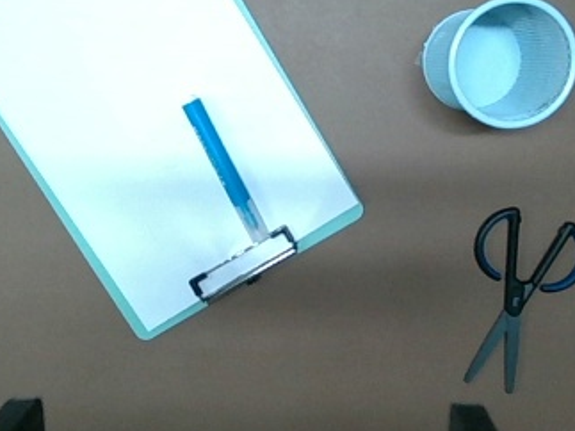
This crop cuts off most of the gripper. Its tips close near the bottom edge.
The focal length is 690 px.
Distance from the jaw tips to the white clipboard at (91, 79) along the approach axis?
approx. 40.7 cm
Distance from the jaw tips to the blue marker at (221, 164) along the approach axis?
approx. 39.5 cm
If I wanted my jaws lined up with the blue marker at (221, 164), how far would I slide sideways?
left by 4.7 cm
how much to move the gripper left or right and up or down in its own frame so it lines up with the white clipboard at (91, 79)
left by 15.2 cm, up by 8.7 cm
